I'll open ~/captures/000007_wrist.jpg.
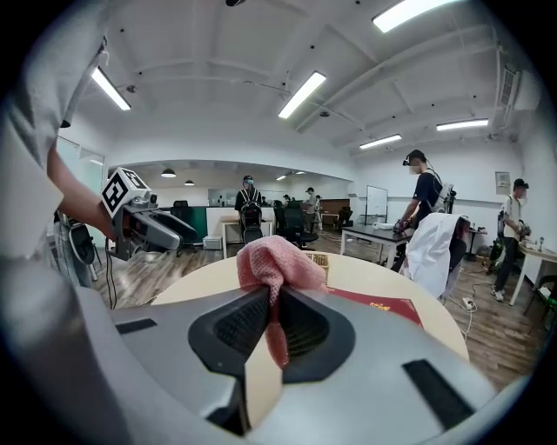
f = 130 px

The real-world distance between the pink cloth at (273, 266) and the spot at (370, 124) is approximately 15.2 feet.
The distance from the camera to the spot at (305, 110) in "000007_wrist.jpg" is 9.2 feet.
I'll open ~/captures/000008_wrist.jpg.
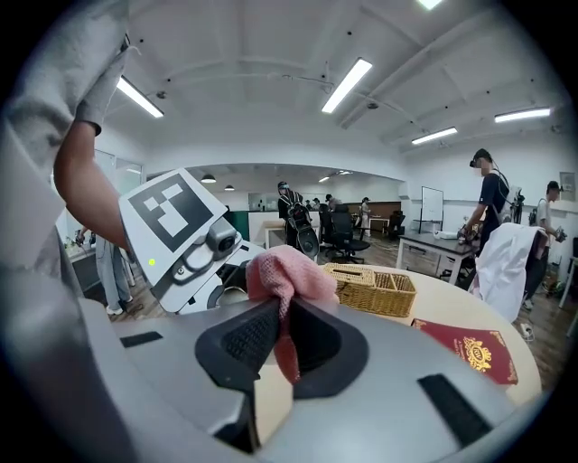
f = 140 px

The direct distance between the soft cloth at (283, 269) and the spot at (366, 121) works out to 14.8 feet.
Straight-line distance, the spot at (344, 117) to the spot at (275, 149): 6.7 feet.
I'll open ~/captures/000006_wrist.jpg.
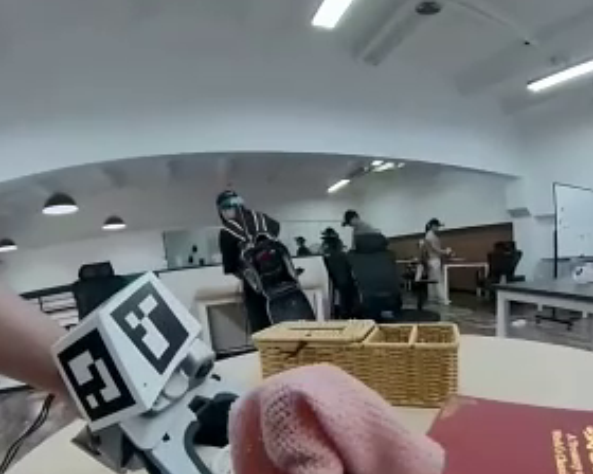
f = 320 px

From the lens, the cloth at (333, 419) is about 0.3 feet away.
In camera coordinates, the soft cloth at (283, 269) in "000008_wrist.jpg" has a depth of 0.3 feet.
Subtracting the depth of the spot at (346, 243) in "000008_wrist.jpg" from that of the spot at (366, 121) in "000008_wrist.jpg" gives 1.6 feet.
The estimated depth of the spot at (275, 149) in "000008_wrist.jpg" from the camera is 10.1 feet.
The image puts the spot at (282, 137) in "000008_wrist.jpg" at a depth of 9.9 feet.
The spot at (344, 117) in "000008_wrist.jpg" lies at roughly 9.2 feet from the camera.
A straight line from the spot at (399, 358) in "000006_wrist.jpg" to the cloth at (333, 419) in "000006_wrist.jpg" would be 1.1 feet long.
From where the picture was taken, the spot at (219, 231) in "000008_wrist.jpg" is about 0.4 feet away.
